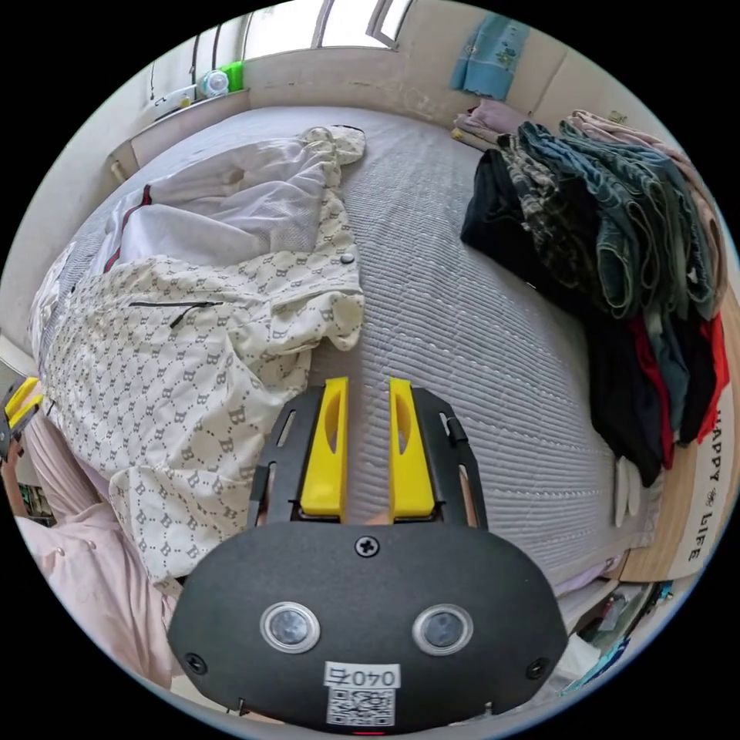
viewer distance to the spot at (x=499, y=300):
274 mm
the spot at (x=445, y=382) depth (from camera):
217 mm
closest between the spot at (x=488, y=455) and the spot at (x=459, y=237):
the spot at (x=488, y=455)
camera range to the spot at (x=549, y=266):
256 mm
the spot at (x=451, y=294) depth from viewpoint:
260 mm
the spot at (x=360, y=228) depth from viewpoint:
276 mm
